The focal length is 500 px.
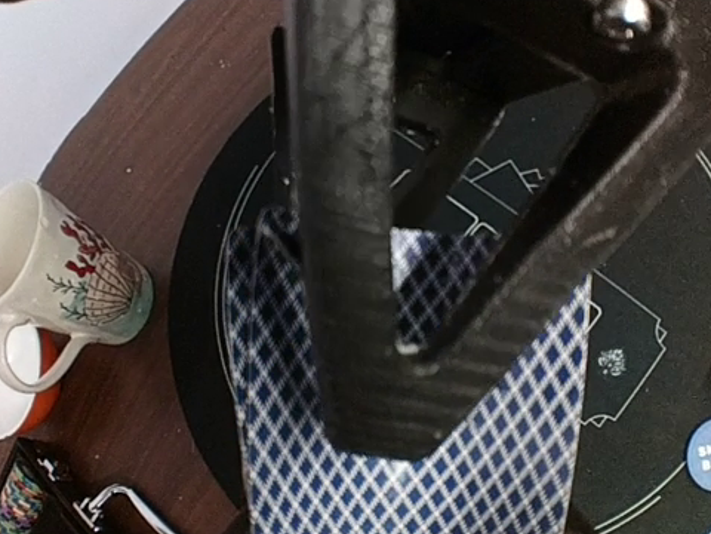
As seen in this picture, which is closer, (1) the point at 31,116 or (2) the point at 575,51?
(2) the point at 575,51

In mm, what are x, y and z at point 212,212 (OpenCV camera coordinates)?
(-119, -44, 403)

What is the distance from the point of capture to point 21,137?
46.3cm

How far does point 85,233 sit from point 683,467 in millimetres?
426

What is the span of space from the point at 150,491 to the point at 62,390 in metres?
0.13

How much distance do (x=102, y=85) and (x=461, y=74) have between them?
21.22 inches

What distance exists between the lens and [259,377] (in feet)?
0.25

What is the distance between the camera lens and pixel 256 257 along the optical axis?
7.6 cm

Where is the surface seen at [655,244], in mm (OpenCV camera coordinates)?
(206, -15, 299)

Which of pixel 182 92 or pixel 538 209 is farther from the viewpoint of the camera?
pixel 182 92

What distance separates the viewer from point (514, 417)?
7.3 centimetres

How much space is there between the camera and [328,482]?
0.07 meters

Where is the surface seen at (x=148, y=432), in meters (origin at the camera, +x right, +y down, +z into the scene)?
(-0.163, 0.128, 0.354)

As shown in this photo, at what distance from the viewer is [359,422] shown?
6.3cm

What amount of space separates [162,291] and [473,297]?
1.226ft

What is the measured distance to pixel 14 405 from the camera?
0.36 m

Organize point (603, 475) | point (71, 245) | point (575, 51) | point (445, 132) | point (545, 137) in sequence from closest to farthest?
point (575, 51)
point (445, 132)
point (603, 475)
point (71, 245)
point (545, 137)

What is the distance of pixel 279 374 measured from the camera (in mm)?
75

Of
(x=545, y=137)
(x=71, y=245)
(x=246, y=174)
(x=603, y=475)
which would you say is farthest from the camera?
(x=246, y=174)

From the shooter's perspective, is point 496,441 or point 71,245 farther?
point 71,245

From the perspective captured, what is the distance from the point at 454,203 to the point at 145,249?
264 mm

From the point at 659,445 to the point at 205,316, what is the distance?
13.09 inches

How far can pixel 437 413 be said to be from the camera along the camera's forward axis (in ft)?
0.21
